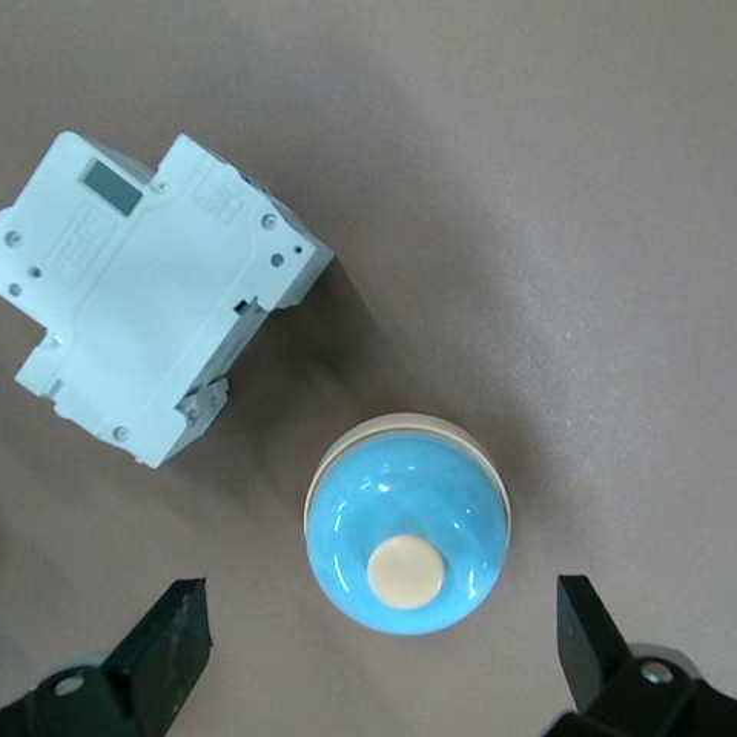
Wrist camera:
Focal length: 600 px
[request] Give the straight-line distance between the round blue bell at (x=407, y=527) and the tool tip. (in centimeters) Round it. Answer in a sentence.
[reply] The gap from the gripper tips to the round blue bell at (x=407, y=527) is around 2 centimeters.
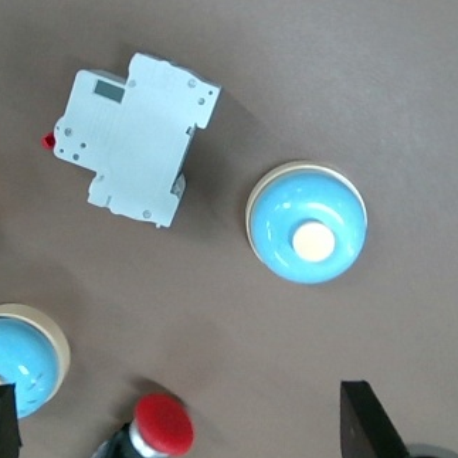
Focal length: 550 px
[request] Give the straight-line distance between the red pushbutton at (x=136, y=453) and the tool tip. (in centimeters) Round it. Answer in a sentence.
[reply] The gap from the gripper tips to the red pushbutton at (x=136, y=453) is around 16 centimeters.
